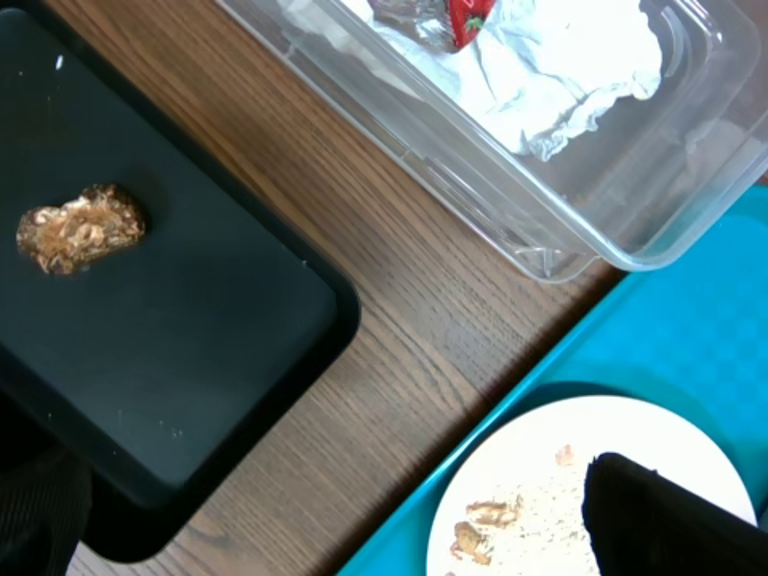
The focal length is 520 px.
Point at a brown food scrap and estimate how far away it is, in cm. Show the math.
Location: (76, 232)
Edge pixels: (25, 253), (135, 203)
Apparent size = √((135 − 25)² + (253 − 203)²) = 121 px
True size ≈ 6.5 cm
Depth = focal length × true size ÷ apparent size = 520 × 6.5 ÷ 121 = 27.9 cm
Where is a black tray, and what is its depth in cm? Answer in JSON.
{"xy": [140, 360], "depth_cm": 29.6}
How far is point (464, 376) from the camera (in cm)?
30.5
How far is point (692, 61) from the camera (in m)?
0.300
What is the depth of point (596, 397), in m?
0.294
